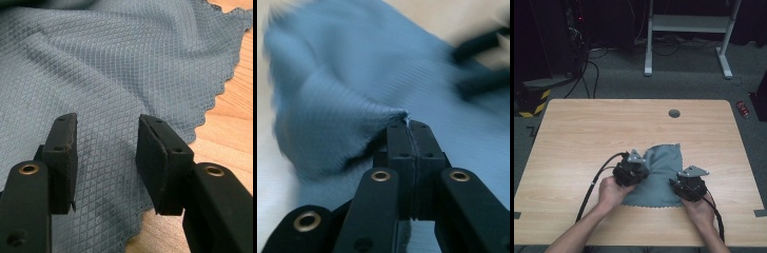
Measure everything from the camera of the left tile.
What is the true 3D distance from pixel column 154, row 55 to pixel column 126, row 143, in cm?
Roughly 7.5 cm in a straight line.
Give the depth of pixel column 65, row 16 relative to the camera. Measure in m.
About 0.145 m.
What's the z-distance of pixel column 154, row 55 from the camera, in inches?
About 6.0 in.
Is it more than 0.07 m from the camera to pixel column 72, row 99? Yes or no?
Yes
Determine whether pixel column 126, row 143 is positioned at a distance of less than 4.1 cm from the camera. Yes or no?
No
